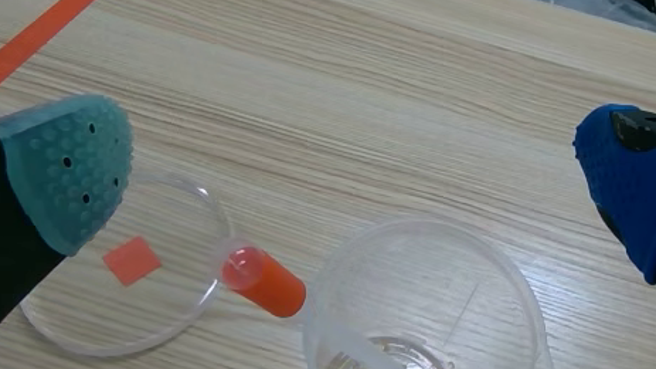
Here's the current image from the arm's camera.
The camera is 10.2 in above the table.
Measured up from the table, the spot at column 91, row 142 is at 7.0 in.
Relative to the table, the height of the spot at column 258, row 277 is 5.2 in.
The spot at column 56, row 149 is 7.1 in above the table.
